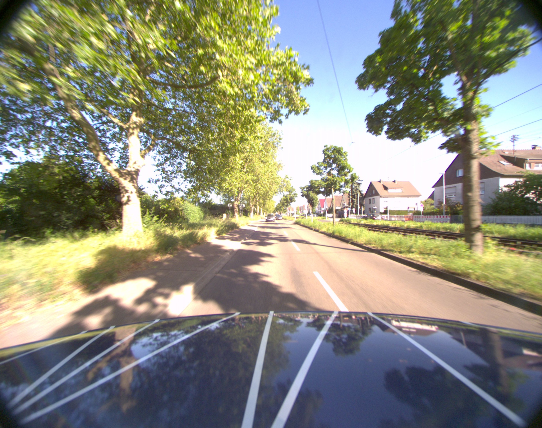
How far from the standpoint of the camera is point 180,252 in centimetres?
739

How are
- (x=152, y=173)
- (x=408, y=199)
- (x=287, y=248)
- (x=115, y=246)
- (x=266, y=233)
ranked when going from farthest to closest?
(x=408, y=199) → (x=266, y=233) → (x=152, y=173) → (x=287, y=248) → (x=115, y=246)

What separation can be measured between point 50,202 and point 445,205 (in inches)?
1680

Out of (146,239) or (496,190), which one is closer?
(146,239)

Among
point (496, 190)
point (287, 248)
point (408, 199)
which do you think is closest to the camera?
point (287, 248)

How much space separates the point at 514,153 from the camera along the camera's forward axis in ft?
97.3

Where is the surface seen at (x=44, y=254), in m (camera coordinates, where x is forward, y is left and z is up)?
(5.09, 6.09, -1.03)

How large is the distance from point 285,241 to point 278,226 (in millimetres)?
15135

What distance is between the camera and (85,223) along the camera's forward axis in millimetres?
11650

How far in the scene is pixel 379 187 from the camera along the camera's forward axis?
181ft

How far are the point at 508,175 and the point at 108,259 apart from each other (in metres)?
41.1

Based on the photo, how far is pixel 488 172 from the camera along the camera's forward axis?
26.8 metres

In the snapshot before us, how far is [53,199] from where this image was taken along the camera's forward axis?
29.5 ft

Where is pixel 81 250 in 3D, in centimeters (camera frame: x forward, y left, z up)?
(540, 540, -96)

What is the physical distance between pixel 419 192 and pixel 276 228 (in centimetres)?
5189

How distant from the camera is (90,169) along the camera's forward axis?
1040 cm

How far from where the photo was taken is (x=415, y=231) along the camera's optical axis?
645 inches

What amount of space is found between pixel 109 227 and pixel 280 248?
36.4 feet

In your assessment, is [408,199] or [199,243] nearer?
[199,243]

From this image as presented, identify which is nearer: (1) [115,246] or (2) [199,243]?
(1) [115,246]

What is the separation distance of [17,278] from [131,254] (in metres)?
2.61

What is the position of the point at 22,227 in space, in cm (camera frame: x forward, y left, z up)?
(843, 1103, -52)

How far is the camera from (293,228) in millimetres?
21554
